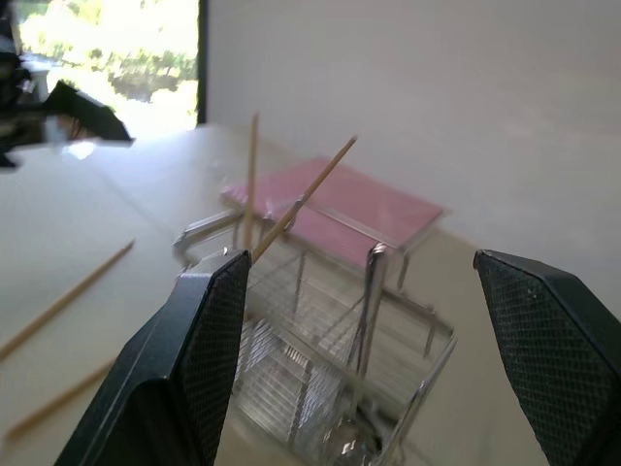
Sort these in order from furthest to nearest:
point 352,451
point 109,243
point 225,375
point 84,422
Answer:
point 109,243 > point 352,451 > point 225,375 > point 84,422

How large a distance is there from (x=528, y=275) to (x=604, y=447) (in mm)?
30

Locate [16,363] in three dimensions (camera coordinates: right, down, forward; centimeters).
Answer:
(-25.7, 11.7, 33.4)

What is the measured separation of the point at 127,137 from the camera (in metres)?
0.304

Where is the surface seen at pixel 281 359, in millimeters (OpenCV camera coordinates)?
(-23, 121, 362)

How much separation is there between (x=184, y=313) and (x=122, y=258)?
46.6cm

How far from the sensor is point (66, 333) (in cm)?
37.0

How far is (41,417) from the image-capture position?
0.979ft

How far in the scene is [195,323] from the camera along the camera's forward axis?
0.065 meters

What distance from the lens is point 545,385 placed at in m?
0.070

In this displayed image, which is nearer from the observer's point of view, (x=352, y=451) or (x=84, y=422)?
(x=84, y=422)

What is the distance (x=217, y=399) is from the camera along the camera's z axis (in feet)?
0.239

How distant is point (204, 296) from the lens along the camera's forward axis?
0.070 meters

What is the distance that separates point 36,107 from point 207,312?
0.975 feet

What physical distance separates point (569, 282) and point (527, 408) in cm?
2.7

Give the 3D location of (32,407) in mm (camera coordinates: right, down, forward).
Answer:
(-221, 141, 304)

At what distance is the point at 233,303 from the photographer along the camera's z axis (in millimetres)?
84

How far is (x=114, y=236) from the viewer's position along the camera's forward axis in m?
0.521

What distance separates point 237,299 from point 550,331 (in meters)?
0.063

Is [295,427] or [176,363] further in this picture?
[295,427]

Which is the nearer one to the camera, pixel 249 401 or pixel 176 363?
pixel 176 363

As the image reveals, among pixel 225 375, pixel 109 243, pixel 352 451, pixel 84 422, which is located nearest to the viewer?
pixel 84 422

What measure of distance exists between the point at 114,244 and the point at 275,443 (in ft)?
1.120
